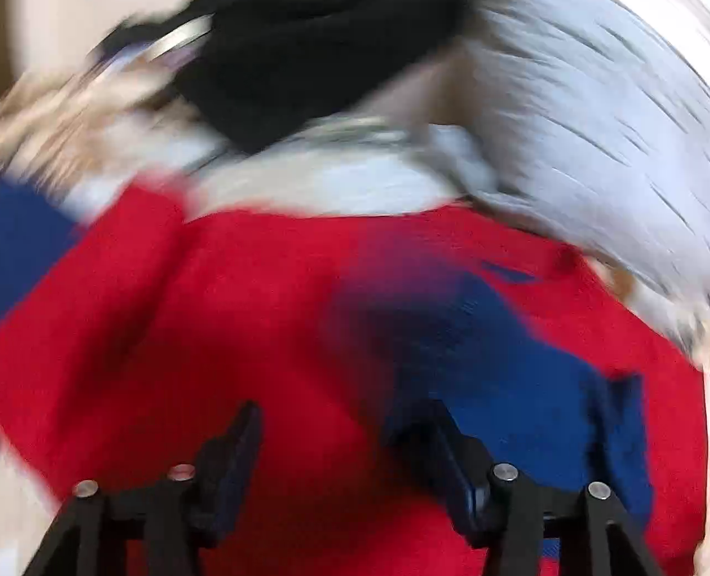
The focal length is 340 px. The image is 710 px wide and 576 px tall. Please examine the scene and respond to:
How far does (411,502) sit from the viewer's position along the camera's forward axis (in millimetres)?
105

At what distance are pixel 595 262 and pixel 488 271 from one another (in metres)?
0.139

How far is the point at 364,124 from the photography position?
33.0cm

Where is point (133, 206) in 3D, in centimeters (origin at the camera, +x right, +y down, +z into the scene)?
(-10.6, -4.2, 13.5)

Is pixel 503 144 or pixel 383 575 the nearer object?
pixel 383 575

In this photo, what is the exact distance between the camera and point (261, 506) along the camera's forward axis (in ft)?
0.313

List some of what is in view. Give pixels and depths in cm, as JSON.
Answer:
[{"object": "red sweater", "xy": [230, 326], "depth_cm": 13.6}]

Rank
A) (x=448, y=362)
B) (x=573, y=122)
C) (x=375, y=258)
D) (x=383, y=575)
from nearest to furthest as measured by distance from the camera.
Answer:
(x=383, y=575), (x=448, y=362), (x=375, y=258), (x=573, y=122)

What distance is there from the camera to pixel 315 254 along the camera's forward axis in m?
0.166

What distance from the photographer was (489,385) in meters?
0.137

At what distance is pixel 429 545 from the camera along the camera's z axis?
0.097 metres

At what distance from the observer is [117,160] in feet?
0.755

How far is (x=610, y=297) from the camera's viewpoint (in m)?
0.204

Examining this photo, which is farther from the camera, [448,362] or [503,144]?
[503,144]

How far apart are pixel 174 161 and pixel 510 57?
29.8 centimetres

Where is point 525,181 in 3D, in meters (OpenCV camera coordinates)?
(0.131, -0.084, 0.229)

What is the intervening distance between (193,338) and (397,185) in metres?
0.199

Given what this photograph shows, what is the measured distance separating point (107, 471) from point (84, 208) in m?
0.196
